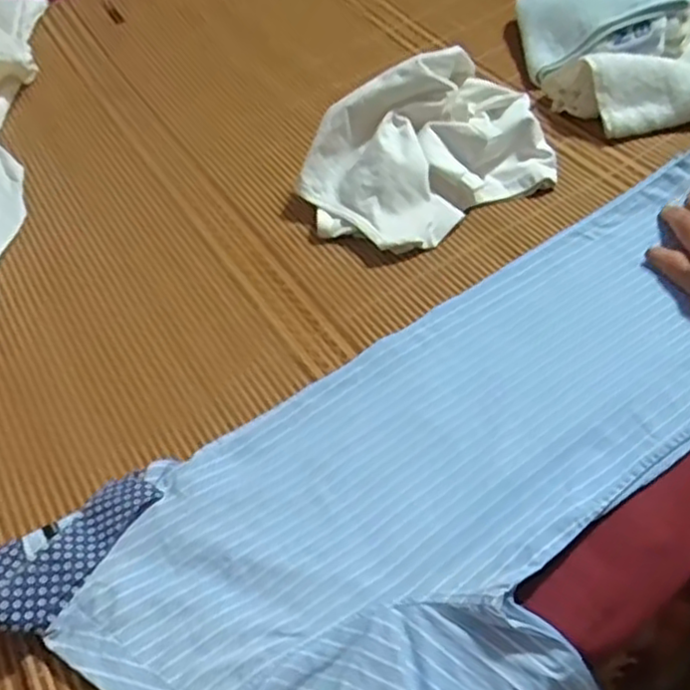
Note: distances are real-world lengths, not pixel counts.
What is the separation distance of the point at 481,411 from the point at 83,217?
492 millimetres

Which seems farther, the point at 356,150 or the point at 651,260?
the point at 356,150

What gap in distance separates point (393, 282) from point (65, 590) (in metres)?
0.360

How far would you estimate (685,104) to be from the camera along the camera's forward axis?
71.4 centimetres

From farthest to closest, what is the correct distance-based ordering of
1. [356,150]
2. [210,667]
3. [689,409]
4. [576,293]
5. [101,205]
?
1. [101,205]
2. [356,150]
3. [576,293]
4. [689,409]
5. [210,667]

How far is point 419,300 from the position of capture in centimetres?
65.8

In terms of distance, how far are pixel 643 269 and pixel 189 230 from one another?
1.458 ft

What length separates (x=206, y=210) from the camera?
78.6cm

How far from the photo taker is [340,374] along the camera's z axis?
58.8cm

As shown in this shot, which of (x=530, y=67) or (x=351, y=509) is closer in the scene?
(x=351, y=509)

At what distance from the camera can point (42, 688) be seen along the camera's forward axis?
1.542 feet

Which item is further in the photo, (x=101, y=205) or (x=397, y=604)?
(x=101, y=205)

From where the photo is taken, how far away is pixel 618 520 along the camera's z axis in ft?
1.565

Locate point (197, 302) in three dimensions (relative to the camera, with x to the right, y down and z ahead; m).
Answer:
(-0.134, -0.039, 0.698)

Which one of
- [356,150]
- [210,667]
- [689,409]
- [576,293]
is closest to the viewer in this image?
[210,667]

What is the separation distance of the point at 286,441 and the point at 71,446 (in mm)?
186

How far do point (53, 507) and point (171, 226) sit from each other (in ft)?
1.041

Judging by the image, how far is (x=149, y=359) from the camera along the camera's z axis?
666mm

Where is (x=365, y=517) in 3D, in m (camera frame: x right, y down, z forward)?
(0.015, 0.120, 0.507)

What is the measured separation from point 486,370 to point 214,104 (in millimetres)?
554

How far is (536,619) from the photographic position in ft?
1.435

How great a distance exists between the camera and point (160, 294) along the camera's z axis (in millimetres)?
713

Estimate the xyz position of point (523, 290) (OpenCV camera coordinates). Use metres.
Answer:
(0.155, -0.047, 0.621)
